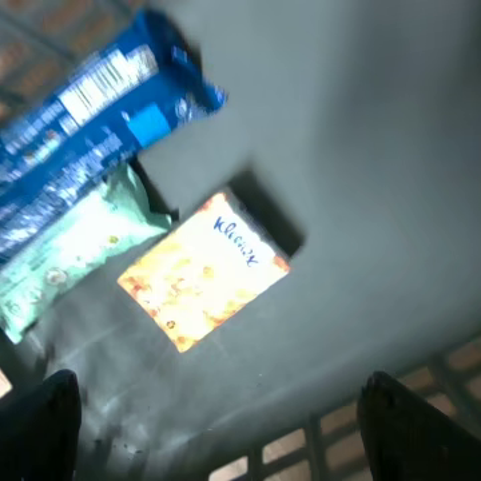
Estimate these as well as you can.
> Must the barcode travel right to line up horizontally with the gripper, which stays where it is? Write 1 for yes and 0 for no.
1
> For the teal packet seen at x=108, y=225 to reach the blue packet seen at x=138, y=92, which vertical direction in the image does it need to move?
up
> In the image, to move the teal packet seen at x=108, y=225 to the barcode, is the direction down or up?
up
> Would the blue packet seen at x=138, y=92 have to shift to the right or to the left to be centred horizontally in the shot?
right
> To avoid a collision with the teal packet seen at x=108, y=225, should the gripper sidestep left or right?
right
